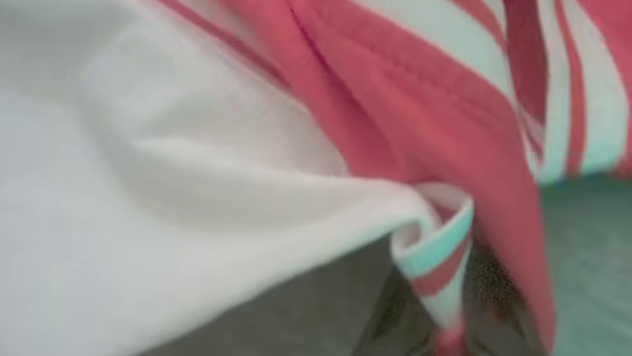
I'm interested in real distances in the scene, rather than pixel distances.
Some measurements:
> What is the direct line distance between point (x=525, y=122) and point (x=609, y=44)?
approximately 3.5 centimeters
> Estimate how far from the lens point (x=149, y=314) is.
approximately 9.1 centimeters
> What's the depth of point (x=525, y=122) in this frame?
approximately 10.0 centimeters
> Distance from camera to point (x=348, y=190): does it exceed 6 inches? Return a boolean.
false
